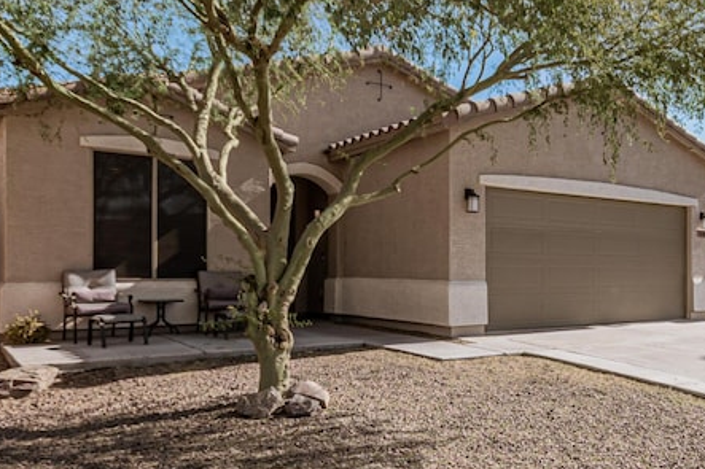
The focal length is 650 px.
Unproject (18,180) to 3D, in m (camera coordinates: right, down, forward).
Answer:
(-5.08, -0.83, 9.85)

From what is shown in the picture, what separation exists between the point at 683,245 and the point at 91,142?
486 inches

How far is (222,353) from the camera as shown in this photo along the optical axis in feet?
29.6

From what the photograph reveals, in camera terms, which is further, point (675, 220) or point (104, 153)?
point (675, 220)

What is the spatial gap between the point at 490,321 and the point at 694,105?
6017 millimetres

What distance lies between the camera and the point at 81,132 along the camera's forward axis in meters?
10.3

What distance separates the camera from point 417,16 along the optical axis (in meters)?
5.44

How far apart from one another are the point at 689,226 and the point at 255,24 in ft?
40.2

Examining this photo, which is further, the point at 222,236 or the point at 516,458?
the point at 222,236

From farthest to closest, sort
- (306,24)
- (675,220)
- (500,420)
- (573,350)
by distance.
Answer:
(675,220), (573,350), (306,24), (500,420)

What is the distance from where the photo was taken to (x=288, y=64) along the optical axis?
7.57 metres

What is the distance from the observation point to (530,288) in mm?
11873

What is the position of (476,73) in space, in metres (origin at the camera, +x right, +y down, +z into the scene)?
(1.31, -1.69, 6.72)

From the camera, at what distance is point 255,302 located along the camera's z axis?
6.14 metres

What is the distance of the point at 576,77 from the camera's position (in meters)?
6.27

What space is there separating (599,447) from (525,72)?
370cm

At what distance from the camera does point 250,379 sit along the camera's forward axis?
25.0ft

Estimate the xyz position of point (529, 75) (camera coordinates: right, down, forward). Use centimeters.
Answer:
(186, -168, 672)

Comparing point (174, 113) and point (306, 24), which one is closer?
point (306, 24)

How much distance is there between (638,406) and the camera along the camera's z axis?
634 centimetres

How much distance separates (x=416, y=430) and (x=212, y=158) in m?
7.08

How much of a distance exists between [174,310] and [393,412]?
603 cm

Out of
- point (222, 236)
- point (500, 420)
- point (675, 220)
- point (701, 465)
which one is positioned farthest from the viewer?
point (675, 220)
